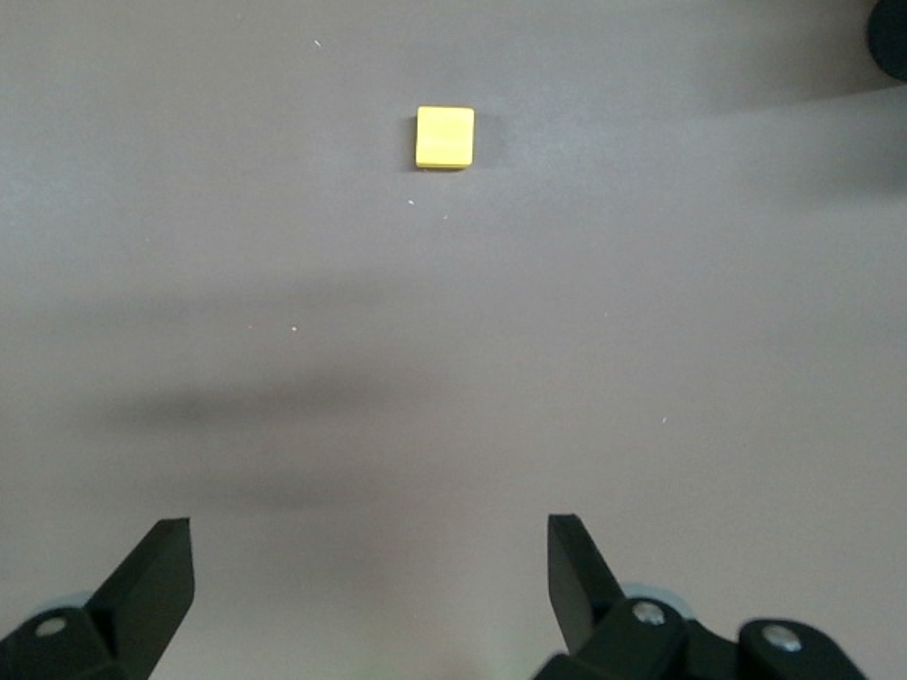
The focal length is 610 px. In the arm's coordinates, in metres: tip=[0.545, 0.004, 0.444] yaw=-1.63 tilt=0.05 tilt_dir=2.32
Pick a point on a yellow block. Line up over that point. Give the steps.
Yellow block: at (443, 125)
Where the gripper would land: (411, 297)
Gap right in the image ≈ 0.032 m
Gap up in the image ≈ 0.159 m
Image right, in the arm's axes = (cos(yaw), sin(yaw)) = (cos(-1.63), sin(-1.63)) = (-0.059, -0.998)
Image up, in the arm's axes = (-sin(yaw), cos(yaw)) = (0.998, -0.059)
Move = gap right · image right + gap up · image up = 0.032 · (-0.059, -0.998) + 0.159 · (0.998, -0.059) = (0.157, -0.041) m
New position = tip + move = (0.545, 0.004) + (0.157, -0.041) = (0.702, -0.037) m
Distance to move = √(0.157² + (-0.041)²) = 0.162 m
Lined up already (within 0.02 m)? 0.162 ≥ 0.02, so no
